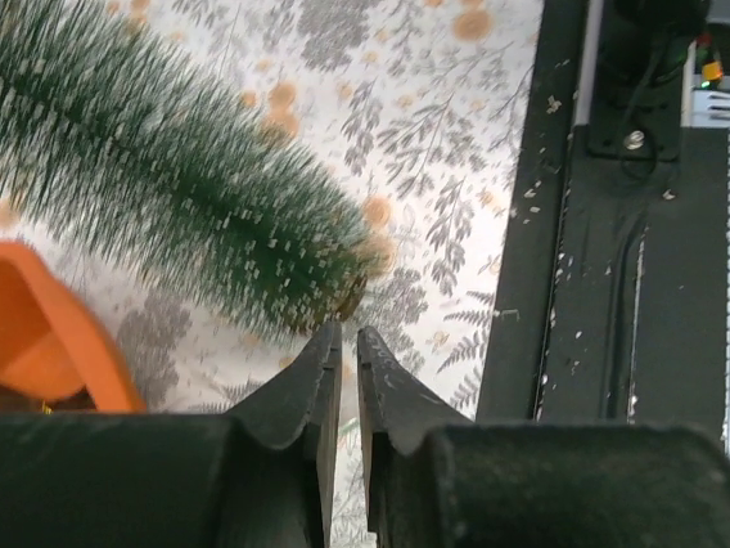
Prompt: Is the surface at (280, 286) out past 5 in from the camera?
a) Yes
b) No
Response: a)

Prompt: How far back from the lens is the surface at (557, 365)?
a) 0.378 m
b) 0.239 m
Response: a)

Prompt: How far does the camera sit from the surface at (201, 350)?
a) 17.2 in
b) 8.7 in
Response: a)

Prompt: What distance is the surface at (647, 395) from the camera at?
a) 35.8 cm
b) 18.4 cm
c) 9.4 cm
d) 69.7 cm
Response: a)

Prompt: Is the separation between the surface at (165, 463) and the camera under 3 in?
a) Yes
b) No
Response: a)

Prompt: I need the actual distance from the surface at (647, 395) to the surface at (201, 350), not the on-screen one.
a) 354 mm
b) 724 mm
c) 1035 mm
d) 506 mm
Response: a)

